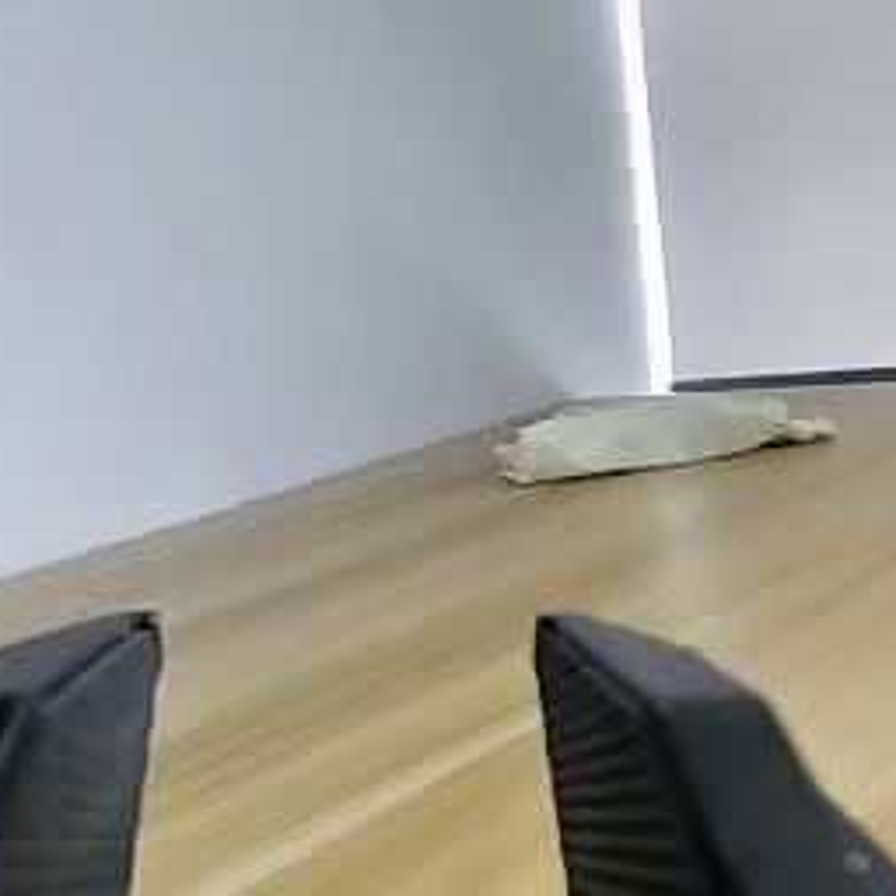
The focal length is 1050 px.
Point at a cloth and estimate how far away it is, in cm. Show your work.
Location: (642, 432)
Edges: (497, 451), (792, 413)
Size in the image = √((792 − 497)² + (451 − 413)²) = 297 px
Real size ≈ 20.4 cm
Distance = focal length × real size ÷ size in the image = 1050 × 20.4 ÷ 297 = 72.1 cm
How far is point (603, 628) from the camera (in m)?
0.09
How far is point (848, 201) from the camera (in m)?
0.93
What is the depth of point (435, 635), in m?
0.45
